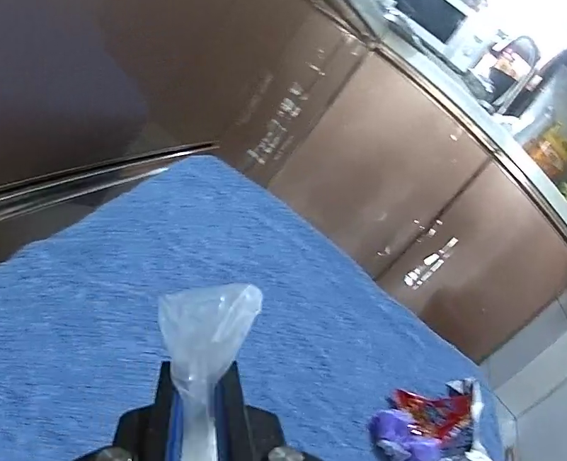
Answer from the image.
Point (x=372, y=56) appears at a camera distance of 1.175 m.
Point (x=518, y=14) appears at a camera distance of 1.493 m.
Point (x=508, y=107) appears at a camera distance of 1.524 m.
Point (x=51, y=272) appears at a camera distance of 0.266 m.
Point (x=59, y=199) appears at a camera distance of 0.395 m.
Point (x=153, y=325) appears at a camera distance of 0.297 m.
